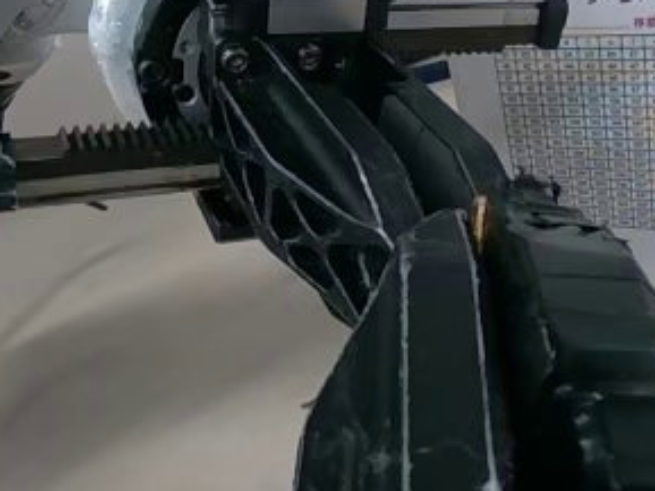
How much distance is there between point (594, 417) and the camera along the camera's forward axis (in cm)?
6.1

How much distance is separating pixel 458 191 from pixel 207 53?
0.195ft

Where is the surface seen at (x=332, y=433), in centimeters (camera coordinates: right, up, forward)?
(0.0, -1.3, 6.5)

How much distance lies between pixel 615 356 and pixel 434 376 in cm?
1.4

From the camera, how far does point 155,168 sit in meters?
0.170

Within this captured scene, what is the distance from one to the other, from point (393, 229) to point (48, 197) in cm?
7.6

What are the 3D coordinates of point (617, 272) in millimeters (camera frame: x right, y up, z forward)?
(25, -2, 76)

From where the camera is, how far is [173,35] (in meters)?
0.176

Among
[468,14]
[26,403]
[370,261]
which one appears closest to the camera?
[370,261]

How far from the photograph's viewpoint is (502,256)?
0.266 feet

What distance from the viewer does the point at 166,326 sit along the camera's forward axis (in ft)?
1.222

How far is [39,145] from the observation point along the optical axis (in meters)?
0.164

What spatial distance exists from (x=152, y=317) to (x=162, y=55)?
0.215m

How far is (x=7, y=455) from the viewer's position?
1.129ft

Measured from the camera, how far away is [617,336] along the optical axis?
6.7 cm

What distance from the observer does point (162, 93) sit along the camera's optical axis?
181 millimetres

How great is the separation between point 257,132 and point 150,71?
0.047 metres

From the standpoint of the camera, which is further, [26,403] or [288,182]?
[26,403]

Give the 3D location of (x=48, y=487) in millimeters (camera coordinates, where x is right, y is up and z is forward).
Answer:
(-97, -85, 328)

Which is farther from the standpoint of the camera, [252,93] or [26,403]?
[26,403]

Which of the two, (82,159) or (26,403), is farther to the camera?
(26,403)

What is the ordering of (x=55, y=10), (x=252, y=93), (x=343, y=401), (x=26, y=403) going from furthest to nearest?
1. (x=26, y=403)
2. (x=55, y=10)
3. (x=252, y=93)
4. (x=343, y=401)
